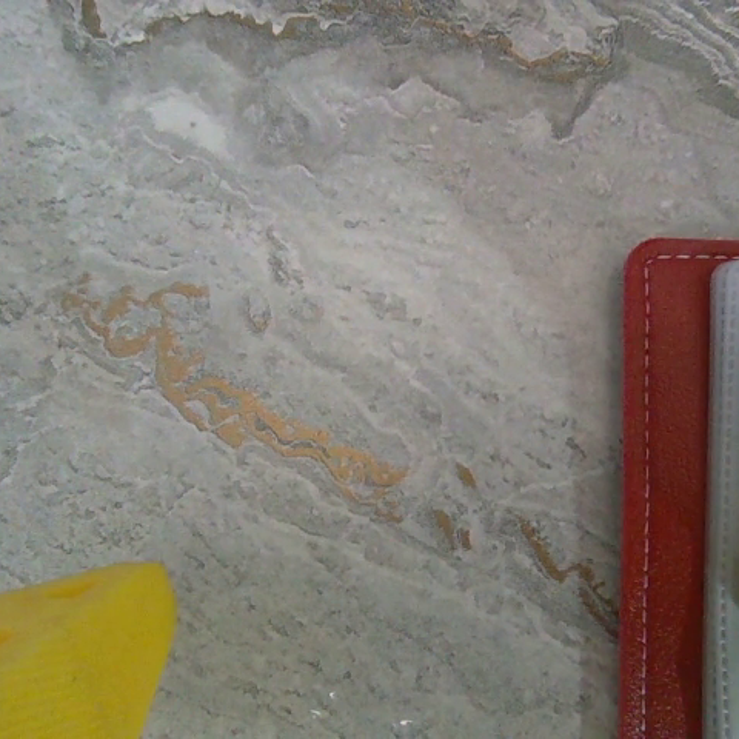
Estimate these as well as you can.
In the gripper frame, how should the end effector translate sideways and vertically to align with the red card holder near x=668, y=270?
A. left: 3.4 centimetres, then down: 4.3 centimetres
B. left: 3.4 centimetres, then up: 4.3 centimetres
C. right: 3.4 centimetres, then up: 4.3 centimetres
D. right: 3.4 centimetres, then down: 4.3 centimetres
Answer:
C. right: 3.4 centimetres, then up: 4.3 centimetres
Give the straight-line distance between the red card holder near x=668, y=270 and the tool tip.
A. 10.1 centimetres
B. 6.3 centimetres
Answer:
B. 6.3 centimetres
